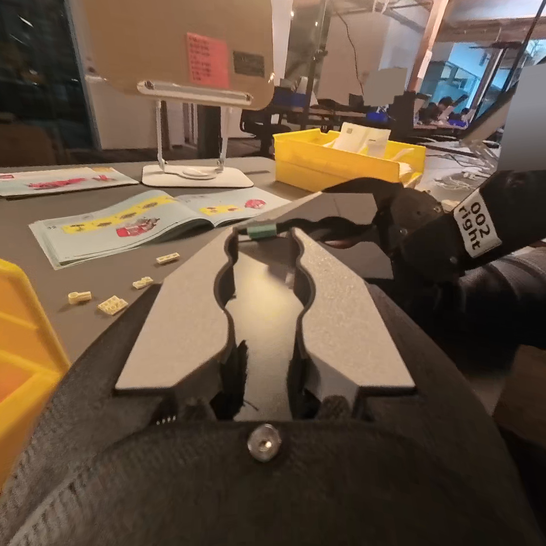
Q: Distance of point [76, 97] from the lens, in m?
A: 3.251 meters
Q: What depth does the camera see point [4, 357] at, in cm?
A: 12.9 centimeters
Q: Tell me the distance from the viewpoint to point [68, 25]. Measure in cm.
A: 283.7 centimeters
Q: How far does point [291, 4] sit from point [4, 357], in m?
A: 6.579 meters
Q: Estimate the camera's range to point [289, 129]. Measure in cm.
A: 278.0 centimeters
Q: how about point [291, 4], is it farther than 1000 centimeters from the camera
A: No
